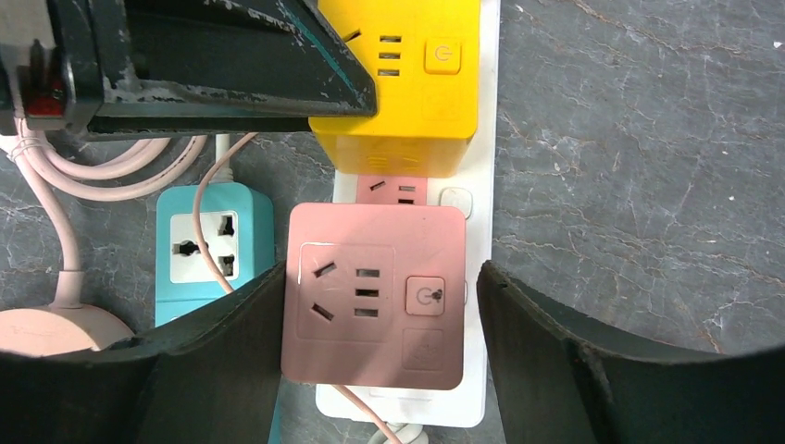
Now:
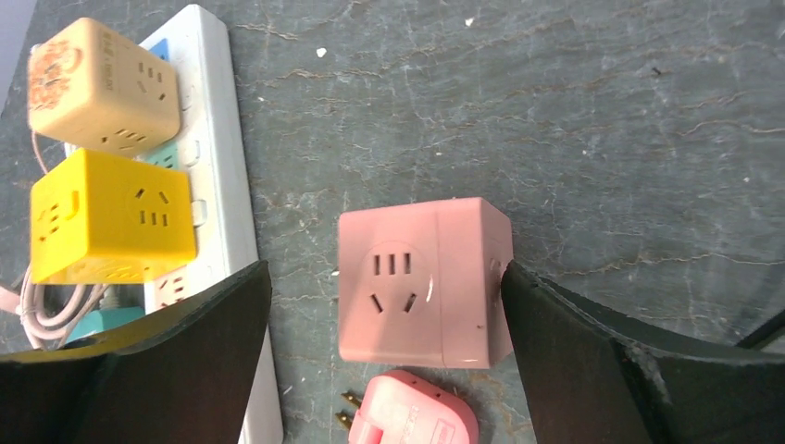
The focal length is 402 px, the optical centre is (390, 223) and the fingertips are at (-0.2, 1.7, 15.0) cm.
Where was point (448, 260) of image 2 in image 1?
out of view
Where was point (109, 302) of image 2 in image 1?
[225, 174]
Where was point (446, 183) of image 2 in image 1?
[727, 182]
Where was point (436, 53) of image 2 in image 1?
[740, 58]
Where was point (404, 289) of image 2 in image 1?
out of view
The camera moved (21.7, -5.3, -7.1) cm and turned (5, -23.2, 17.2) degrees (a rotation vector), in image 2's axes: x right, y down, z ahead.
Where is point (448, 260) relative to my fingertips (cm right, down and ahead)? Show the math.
Same point in image 1: out of view, so can't triangulate
Depth by eye ≈ 13.9 cm
Right of the camera = (x - centre x) · depth / focal length = (448 - 390) · 13.9 / 402 = 2.0 cm
Down from the camera = (y - centre y) · depth / focal length = (260 - 223) · 13.9 / 402 = 1.3 cm
From the fingertips = (right, down, depth) - fingertips = (2.0, 1.3, 13.9) - (-0.2, 1.7, 15.0) = (2.2, -0.4, -1.1) cm
If I closed now, would that point be between the fingertips? maybe
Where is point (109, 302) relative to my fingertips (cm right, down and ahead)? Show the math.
Same point in image 1: (225, 174)
Lens distortion: small
Without the rotation = (225, 174) rotated by (-5, 23.2, -17.2) degrees = (393, 235)
Parallax in x = 393 - 109 = 284 px
Pixels from centre = 393 - 390 = 3 px
Depth = (focal length · move right - pixels from centre · move ahead) / parallax = (402 · 21.7 - 3 · (-7.1)) / 284 = (8723.4 - (-21.3)) / 284 = 8744.7 / 284 = 30.8 cm
Right of the camera ≈ -21.8 cm
Down from the camera ≈ 6.1 cm
From the fingertips = (right, down, depth) - fingertips = (-21.8, 6.1, 30.8) - (-0.2, 1.7, 15.0) = (-21.6, 4.4, 15.8) cm
If I closed now, would that point be between the fingertips? no
